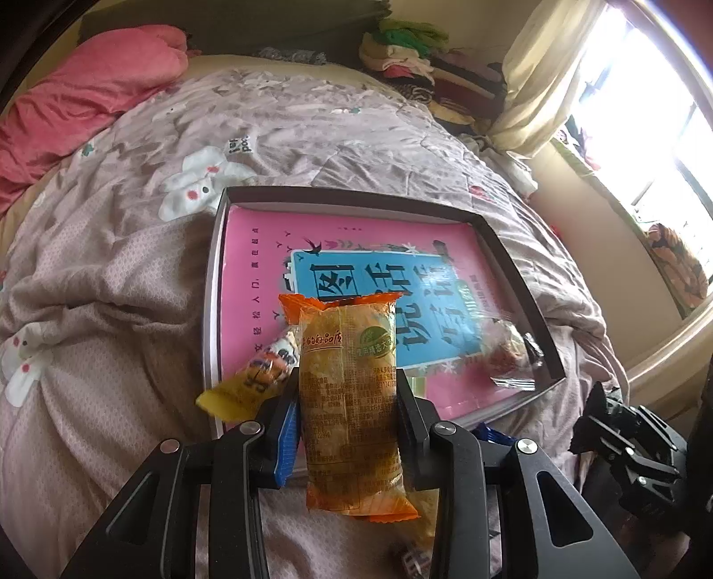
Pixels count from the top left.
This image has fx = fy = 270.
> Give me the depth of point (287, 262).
Approximately 222 mm.
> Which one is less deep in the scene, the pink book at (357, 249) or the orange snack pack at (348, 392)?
the orange snack pack
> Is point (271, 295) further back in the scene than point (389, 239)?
Nope.
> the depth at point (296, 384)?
Point (296, 384) sits about 100 mm away.
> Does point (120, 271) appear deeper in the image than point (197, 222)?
Nope.
